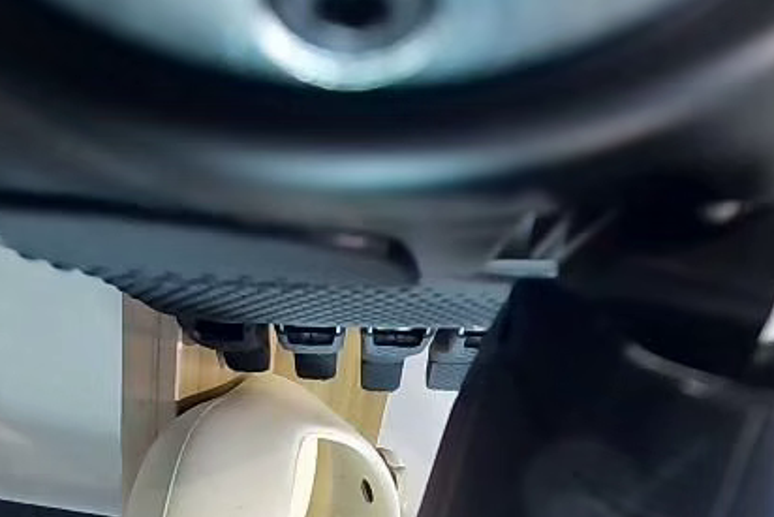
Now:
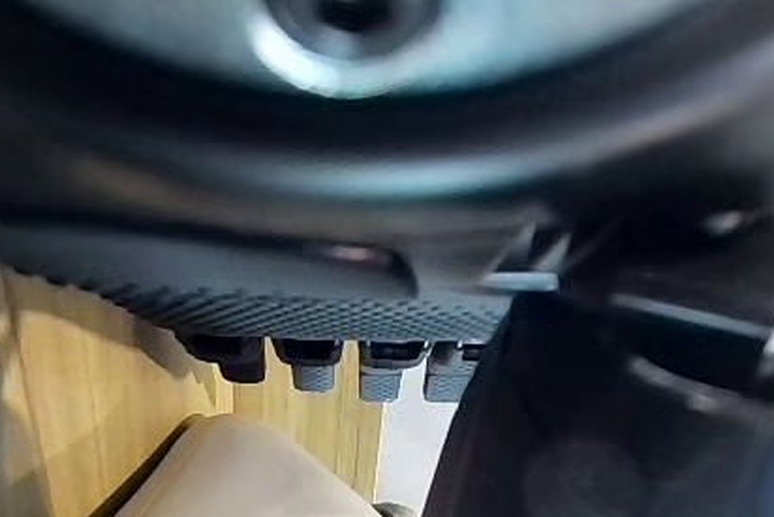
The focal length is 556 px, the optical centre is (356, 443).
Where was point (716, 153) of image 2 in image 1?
on the gripper
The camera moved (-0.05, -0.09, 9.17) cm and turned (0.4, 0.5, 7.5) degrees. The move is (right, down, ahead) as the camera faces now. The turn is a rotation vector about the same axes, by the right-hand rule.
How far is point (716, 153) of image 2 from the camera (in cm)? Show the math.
In image 1: it moves with the camera, so can't triangulate
Estimated depth ≈ 4.3 cm
